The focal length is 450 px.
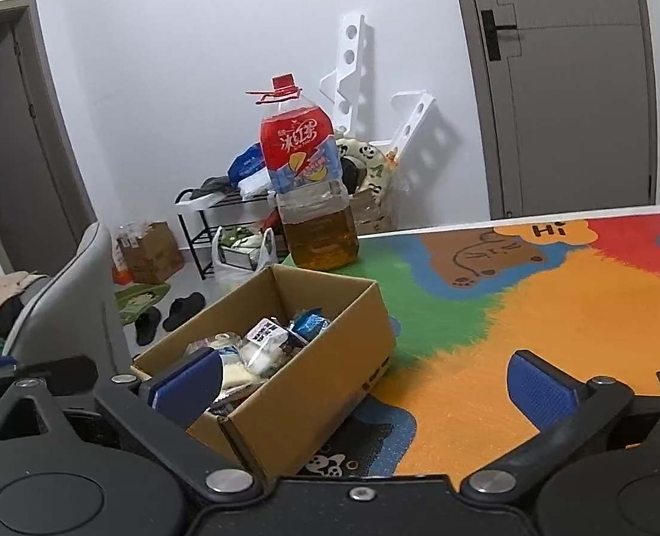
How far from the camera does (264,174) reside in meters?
2.215

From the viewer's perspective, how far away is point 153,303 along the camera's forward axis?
239.1cm

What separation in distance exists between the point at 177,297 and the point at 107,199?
3.075 feet

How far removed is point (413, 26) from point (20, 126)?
2.485 m

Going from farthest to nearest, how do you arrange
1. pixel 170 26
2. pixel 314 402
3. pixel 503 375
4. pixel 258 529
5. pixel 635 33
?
pixel 170 26 > pixel 635 33 > pixel 503 375 > pixel 314 402 > pixel 258 529

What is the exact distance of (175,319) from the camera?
6.902ft

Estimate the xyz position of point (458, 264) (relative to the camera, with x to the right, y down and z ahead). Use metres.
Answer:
(0.179, -0.004, 0.610)

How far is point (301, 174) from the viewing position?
618 mm

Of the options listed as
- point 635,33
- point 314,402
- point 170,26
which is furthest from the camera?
point 170,26

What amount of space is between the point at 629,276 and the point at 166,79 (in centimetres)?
239.5

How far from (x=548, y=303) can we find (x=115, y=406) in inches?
19.42

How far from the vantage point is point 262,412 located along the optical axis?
313 mm

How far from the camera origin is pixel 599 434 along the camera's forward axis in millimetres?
68

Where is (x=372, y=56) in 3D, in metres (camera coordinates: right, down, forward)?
(0.183, -0.957, 1.872)

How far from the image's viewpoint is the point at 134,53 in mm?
2173

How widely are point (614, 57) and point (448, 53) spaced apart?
772mm

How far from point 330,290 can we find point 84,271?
35.7 centimetres

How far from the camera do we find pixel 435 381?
42.2 centimetres

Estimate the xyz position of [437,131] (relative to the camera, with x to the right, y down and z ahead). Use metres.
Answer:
(0.490, -0.628, 1.961)

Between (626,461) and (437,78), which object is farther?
(437,78)

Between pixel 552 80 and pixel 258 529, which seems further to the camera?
pixel 552 80

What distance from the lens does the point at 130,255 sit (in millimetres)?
2602

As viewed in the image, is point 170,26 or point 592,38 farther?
point 170,26
